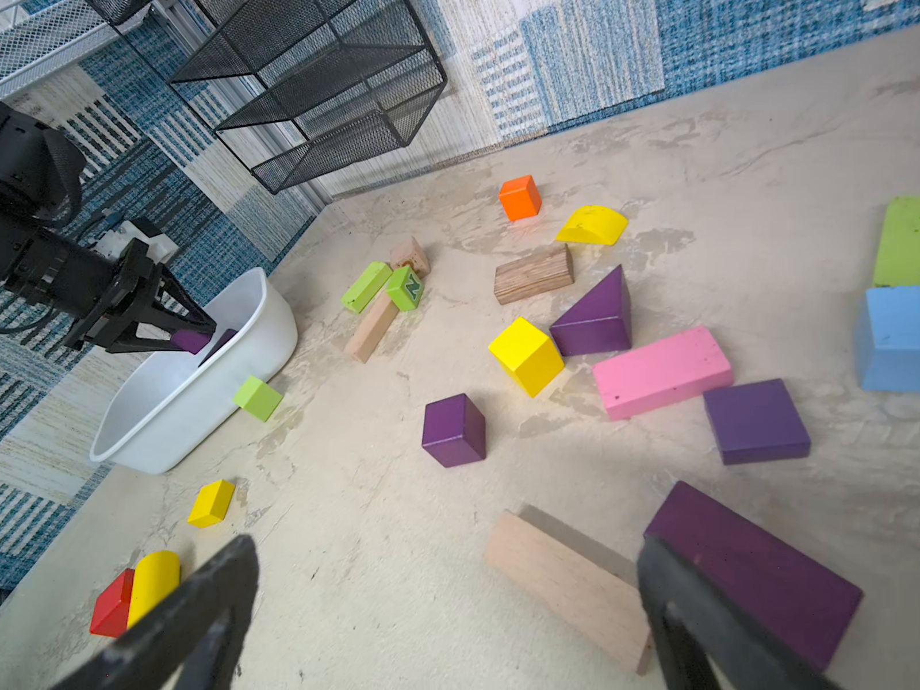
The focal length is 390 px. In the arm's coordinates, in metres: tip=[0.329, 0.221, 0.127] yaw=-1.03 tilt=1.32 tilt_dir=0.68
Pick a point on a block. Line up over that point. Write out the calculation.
Block: pixel (652, 377)
Going straight down, the gripper lands at: (583, 656)
Error right in the picture ~ 0.068 m
Error up in the picture ~ 0.102 m
Picture right, in the arm's axes = (cos(yaw), sin(yaw)) = (cos(-1.03), sin(-1.03)) = (0.515, -0.857)
Picture up, in the arm's axes = (-sin(yaw), cos(yaw)) = (0.857, 0.515)
Move = error right * picture right + error up * picture up = 0.068 * (0.515, -0.857) + 0.102 * (0.857, 0.515) = (0.122, -0.006) m
Target = tip + move = (0.329, 0.221) + (0.122, -0.006) = (0.451, 0.215) m
Distance to move = sqrt(0.122**2 + (-0.006)**2) = 0.122 m
Lined up before the move (within 0.02 m)? 0.122 >= 0.02, so no
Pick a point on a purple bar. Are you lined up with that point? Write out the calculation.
Purple bar: pixel (802, 602)
Going straight down, the gripper lands at: (583, 656)
Error right in the picture ~ 0.080 m
Error up in the picture ~ 0.005 m
Picture right, in the arm's axes = (cos(yaw), sin(yaw)) = (cos(-1.03), sin(-1.03)) = (0.515, -0.857)
Picture up, in the arm's axes = (-sin(yaw), cos(yaw)) = (0.857, 0.515)
Move = error right * picture right + error up * picture up = 0.080 * (0.515, -0.857) + 0.005 * (0.857, 0.515) = (0.045, -0.066) m
Target = tip + move = (0.329, 0.221) + (0.045, -0.066) = (0.374, 0.155) m
Distance to move = sqrt(0.045**2 + (-0.066)**2) = 0.080 m
Lined up (within 0.02 m)? 0.080 >= 0.02, so no
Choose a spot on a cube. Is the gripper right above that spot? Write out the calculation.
Cube: pixel (453, 437)
Going straight down, the gripper lands at: (583, 656)
Error right in the picture ~ -0.043 m
Error up in the picture ~ 0.095 m
Picture right, in the arm's axes = (cos(yaw), sin(yaw)) = (cos(-1.03), sin(-1.03)) = (0.515, -0.857)
Picture up, in the arm's axes = (-sin(yaw), cos(yaw)) = (0.857, 0.515)
Move = error right * picture right + error up * picture up = -0.043 * (0.515, -0.857) + 0.095 * (0.857, 0.515) = (0.059, 0.086) m
Target = tip + move = (0.329, 0.221) + (0.059, 0.086) = (0.388, 0.307) m
Distance to move = sqrt(0.059**2 + 0.086**2) = 0.104 m
Lined up (within 0.02 m)? 0.104 >= 0.02, so no
